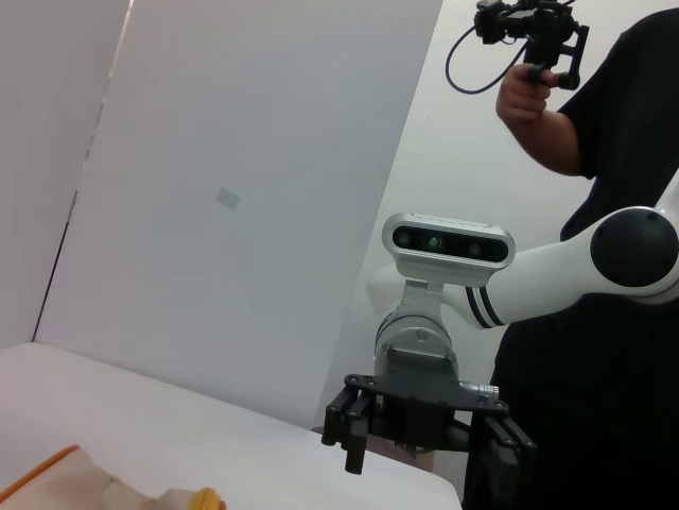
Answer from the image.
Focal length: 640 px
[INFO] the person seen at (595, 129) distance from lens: 0.98 meters
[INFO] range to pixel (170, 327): 0.93 meters
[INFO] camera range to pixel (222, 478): 0.68 meters
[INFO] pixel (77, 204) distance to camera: 0.93 meters
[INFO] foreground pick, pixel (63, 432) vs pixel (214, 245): pixel (63, 432)
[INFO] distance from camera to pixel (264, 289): 0.91 meters
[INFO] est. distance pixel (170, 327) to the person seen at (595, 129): 0.69 meters
